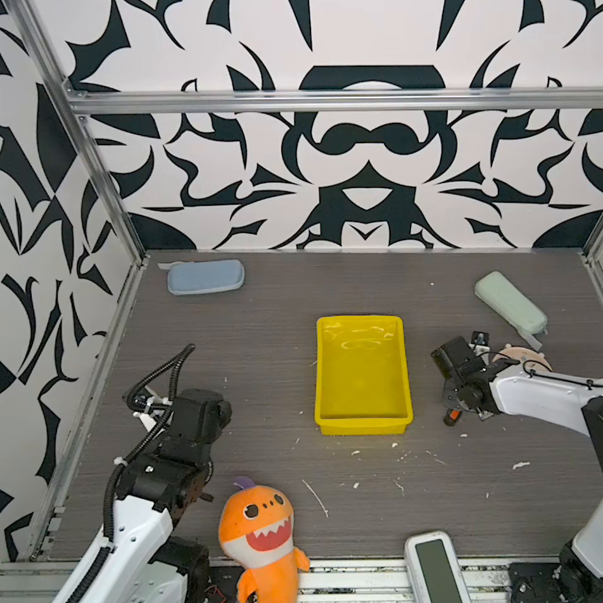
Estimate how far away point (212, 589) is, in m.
0.745
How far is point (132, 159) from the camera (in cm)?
106.9
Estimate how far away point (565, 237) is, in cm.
124.1
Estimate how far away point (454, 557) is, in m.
0.746
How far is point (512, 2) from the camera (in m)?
0.833
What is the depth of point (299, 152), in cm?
106.2
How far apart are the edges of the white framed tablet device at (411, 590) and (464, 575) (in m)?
0.083
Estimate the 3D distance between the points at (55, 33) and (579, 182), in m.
1.123
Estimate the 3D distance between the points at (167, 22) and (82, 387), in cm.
75.4
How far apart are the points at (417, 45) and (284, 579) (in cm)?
93.9
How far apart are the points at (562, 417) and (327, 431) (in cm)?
45.9
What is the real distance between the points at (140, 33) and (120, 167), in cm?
31.7
